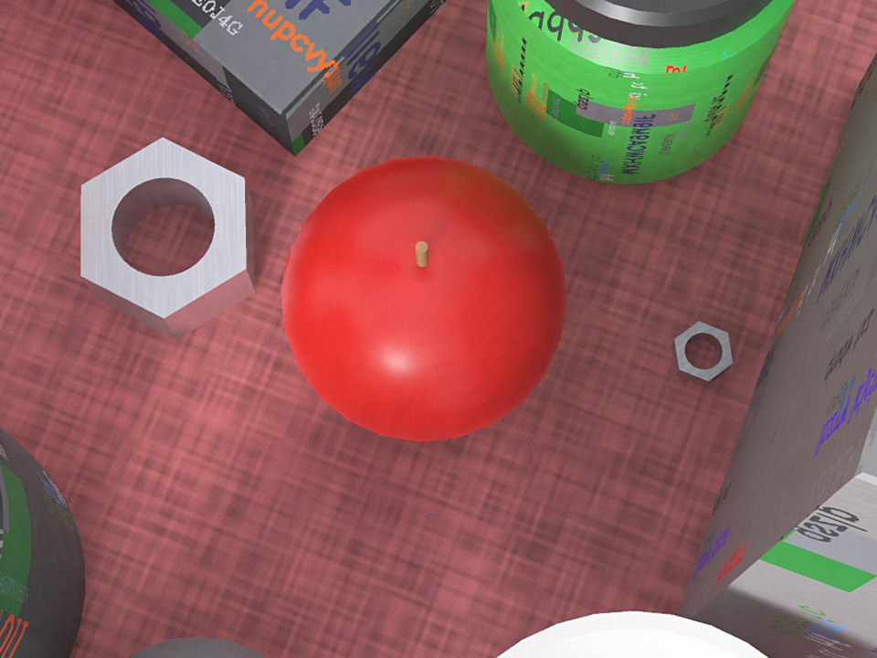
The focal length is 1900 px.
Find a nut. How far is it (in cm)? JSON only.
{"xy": [147, 193], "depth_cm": 45.4}
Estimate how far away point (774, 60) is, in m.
0.475
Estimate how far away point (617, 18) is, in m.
0.377
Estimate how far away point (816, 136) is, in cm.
47.0
